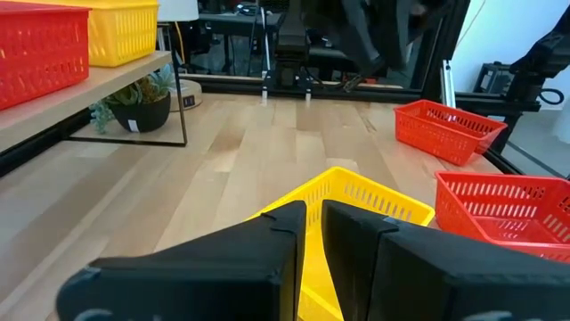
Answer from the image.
- Please report the distance between the lens and the surface at column 278, row 78. In cm, please. Answer in a sentence.
- The surface at column 278, row 78 sits 71.5 centimeters from the camera.
- Judge whether the surface at column 481, row 109 lies more than 47 centimeters away from the camera.
- Yep.
- Is the surface at column 479, row 44 out past 170 centimeters from the camera?
- Yep.
- What's the straight distance from the surface at column 191, row 85 over to the surface at column 481, row 109 (cm)? Answer in a sentence.
- In the real scene, the surface at column 191, row 85 and the surface at column 481, row 109 are separated by 75.9 centimeters, point to point.
- Give the depth of the surface at column 191, row 85 relative to the camera. In cm, please. Answer in a sentence.
- The surface at column 191, row 85 lies at roughly 67.8 centimeters from the camera.
